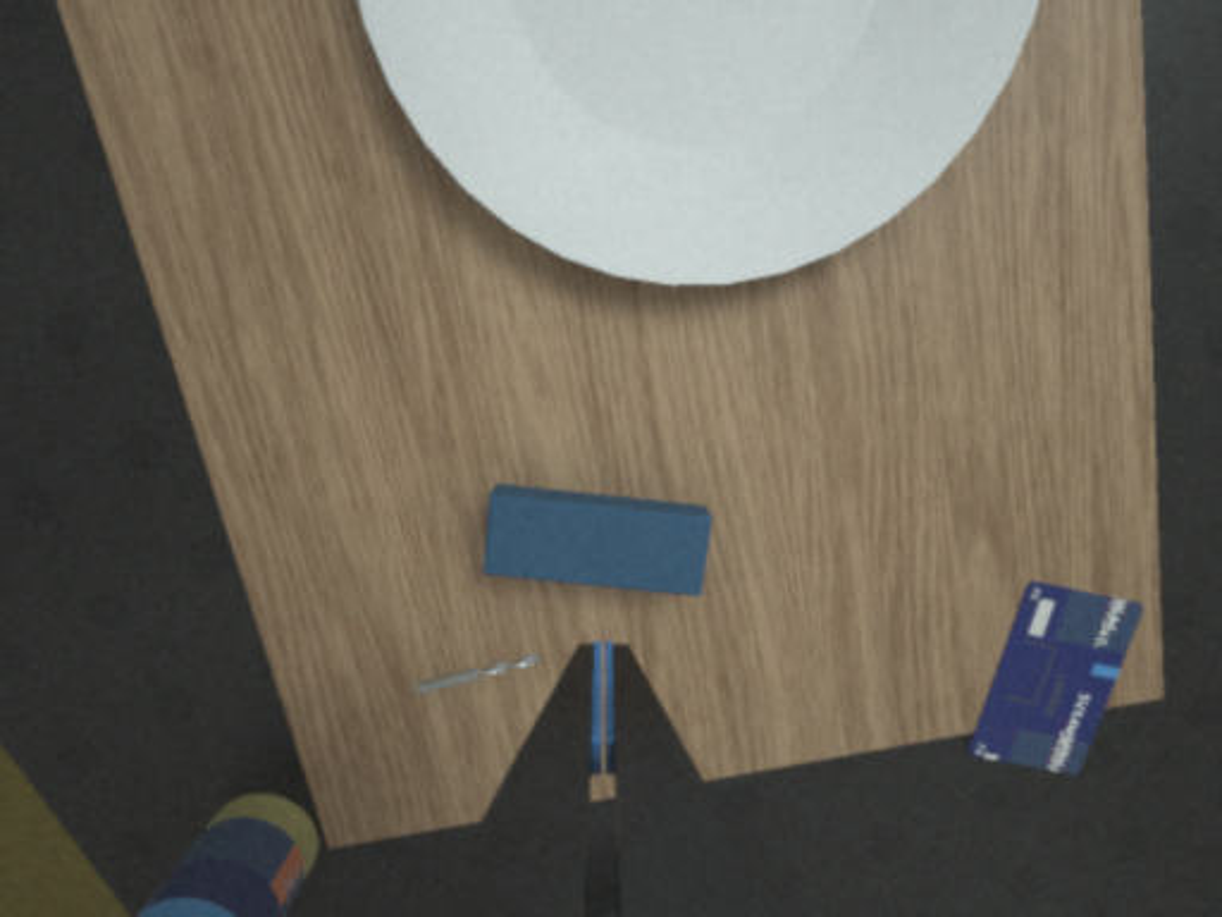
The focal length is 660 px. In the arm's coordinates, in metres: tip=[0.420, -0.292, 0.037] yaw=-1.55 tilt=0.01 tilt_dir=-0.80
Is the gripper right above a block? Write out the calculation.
Block: at (597, 540)
Spot straight below the gripper: (602, 516)
Error right in the picture: about -0.002 m
Error up in the picture: about -0.010 m
Picture right, in the arm's axes = (cos(yaw), sin(yaw)) = (cos(-1.55), sin(-1.55)) = (0.021, -1.000)
Picture up, in the arm's axes = (-sin(yaw), cos(yaw)) = (1.000, 0.021)
Move = error right * picture right + error up * picture up = -0.002 * (0.021, -1.000) + (-0.010) * (1.000, 0.021) = (-0.010, 0.002) m
New position = tip + move = (0.420, -0.292) + (-0.010, 0.002) = (0.410, -0.290) m
Distance to move = sqrt((-0.010)^2 + 0.002^2) = 0.010 m
Lined up (within 0.02 m)? 0.010 < 0.02, so yes
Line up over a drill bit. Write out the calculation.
Drill bit: at (476, 674)
Spot straight below the gripper: (602, 516)
Error right in the picture: about -0.055 m
Error up in the picture: about -0.077 m
Picture right, in the arm's axes = (cos(yaw), sin(yaw)) = (cos(-1.55), sin(-1.55)) = (0.021, -1.000)
Picture up, in the arm's axes = (-sin(yaw), cos(yaw)) = (1.000, 0.021)
Move = error right * picture right + error up * picture up = -0.055 * (0.021, -1.000) + (-0.077) * (1.000, 0.021) = (-0.078, 0.053) m
New position = tip + move = (0.420, -0.292) + (-0.078, 0.053) = (0.342, -0.239) m
Distance to move = sqrt((-0.078)^2 + 0.053^2) = 0.094 m
Lined up before the move (within 0.02 m)? 0.094 >= 0.02, so no
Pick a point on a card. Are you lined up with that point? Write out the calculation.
Card: at (1056, 677)
Spot straight below the gripper: (602, 516)
Error right in the picture: about 0.202 m
Error up in the picture: about -0.080 m
Picture right, in the arm's axes = (cos(yaw), sin(yaw)) = (cos(-1.55), sin(-1.55)) = (0.021, -1.000)
Picture up, in the arm's axes = (-sin(yaw), cos(yaw)) = (1.000, 0.021)
Move = error right * picture right + error up * picture up = 0.202 * (0.021, -1.000) + (-0.080) * (1.000, 0.021) = (-0.076, -0.204) m
New position = tip + move = (0.420, -0.292) + (-0.076, -0.204) = (0.344, -0.496) m
Distance to move = sqrt((-0.076)^2 + (-0.204)^2) = 0.218 m
Lined up (within 0.02 m)? 0.218 >= 0.02, so no
